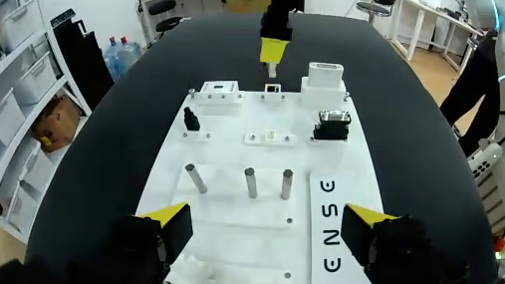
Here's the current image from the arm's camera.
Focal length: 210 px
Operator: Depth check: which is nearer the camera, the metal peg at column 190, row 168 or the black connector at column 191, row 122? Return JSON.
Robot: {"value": "metal peg"}
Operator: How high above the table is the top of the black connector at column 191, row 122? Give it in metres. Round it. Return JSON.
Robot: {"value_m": 0.05}
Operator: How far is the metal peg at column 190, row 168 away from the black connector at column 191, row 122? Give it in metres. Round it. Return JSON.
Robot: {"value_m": 0.08}
